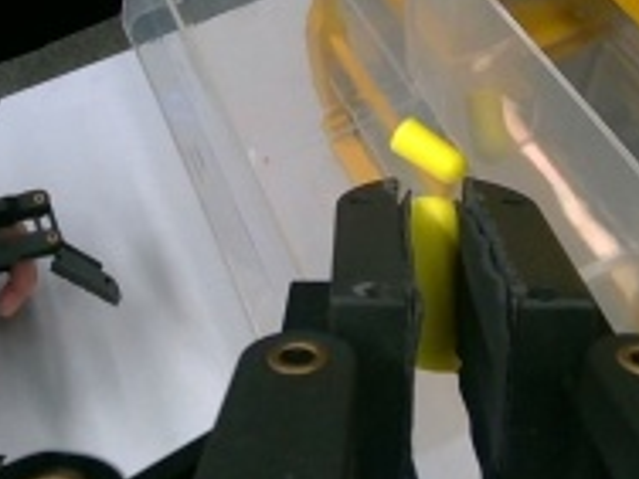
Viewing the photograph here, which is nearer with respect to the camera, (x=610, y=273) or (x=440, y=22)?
(x=610, y=273)

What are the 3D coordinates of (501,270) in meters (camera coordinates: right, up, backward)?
(0.020, -0.003, -0.080)

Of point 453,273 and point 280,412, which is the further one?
point 453,273

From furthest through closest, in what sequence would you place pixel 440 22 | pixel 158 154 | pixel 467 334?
pixel 158 154
pixel 440 22
pixel 467 334

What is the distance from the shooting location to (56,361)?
0.46 metres

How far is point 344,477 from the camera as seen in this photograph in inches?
2.16

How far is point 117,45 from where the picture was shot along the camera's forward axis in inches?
50.33

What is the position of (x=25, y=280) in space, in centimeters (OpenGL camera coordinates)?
(-16.0, -2.1, -41.4)

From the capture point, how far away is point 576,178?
0.537 feet

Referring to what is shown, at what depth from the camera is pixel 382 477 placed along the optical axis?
78 mm

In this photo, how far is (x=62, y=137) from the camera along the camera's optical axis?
1.747 ft

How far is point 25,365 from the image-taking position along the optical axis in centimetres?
45.6

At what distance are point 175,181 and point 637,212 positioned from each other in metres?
0.40

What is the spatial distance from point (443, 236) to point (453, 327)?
12 millimetres

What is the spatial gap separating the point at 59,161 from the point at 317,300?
473 millimetres

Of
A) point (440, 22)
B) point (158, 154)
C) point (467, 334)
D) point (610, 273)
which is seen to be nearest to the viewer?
point (467, 334)

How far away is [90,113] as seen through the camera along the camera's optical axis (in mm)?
540

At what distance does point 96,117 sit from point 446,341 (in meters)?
0.49

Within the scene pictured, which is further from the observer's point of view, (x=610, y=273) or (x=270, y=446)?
(x=610, y=273)

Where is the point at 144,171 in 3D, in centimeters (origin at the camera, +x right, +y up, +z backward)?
(-12.0, 4.8, -51.3)

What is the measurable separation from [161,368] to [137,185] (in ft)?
0.43

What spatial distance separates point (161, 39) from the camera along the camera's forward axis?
7.29 inches
